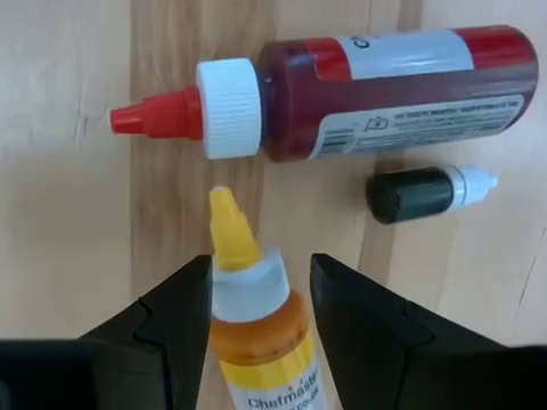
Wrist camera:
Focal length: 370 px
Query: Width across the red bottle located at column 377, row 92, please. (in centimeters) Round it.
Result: The red bottle located at column 377, row 92: about 3 cm.
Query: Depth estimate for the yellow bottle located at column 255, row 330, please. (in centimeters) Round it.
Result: The depth is 11 cm.
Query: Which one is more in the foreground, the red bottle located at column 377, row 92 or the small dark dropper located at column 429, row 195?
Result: That would be the red bottle.
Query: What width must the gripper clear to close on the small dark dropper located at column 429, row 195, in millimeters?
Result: Maybe 17 mm.
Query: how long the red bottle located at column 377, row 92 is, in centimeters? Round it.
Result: I make the red bottle located at column 377, row 92 about 12 cm.
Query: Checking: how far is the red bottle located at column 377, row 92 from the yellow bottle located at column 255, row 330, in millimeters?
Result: It's about 74 mm.
